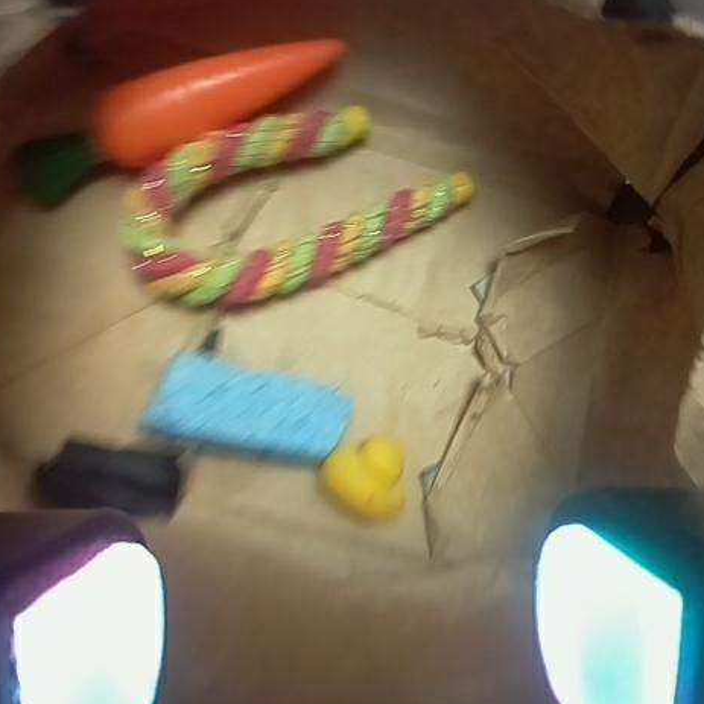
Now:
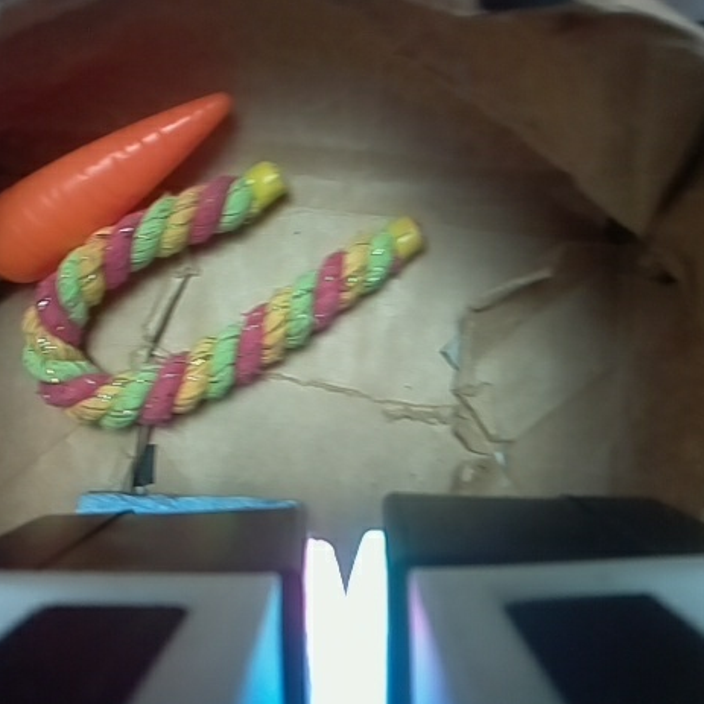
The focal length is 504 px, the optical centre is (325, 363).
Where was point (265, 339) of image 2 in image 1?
[338, 249]
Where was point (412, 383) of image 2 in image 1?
[445, 309]
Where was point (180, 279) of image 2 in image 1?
[262, 191]
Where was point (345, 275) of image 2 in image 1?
[411, 208]
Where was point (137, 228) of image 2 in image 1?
[248, 135]
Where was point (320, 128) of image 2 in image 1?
[400, 89]
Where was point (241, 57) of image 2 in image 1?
[357, 14]
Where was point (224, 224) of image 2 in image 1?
[315, 149]
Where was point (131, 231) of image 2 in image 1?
[242, 137]
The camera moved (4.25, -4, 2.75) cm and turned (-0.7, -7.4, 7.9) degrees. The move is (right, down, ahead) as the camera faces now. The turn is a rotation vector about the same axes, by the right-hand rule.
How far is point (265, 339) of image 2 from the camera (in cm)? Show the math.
In image 1: (338, 249)
Lens distortion: small
With the camera's turn undone = (338, 249) rotated by (0.7, 7.4, -7.9) degrees = (387, 236)
Parallax in x = 387 - 265 = 122 px
Pixels from centre = 387 - 325 = 62 px
Depth = (focal length * move right - pixels from centre * move ahead) / parallax = (504 * 4.25 - 62 * 2.75) / 122 = (2142 - 170.5) / 122 = 1971.5 / 122 = 16.2 cm
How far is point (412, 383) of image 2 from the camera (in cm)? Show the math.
In image 1: (445, 309)
Lens distortion: small
With the camera's turn undone = (445, 309) rotated by (0.7, 7.4, -7.9) degrees = (507, 279)
Parallax in y = 279 - 383 = -104 px
Pixels from centre = 279 - 363 = -84 px
Depth = (focal length * move down - pixels from centre * move ahead) / parallax = (504 * (-4) - (-84) * 2.75) / (-104) = (-2016 - (-231)) / (-104) = -1785 / (-104) = 17.2 cm
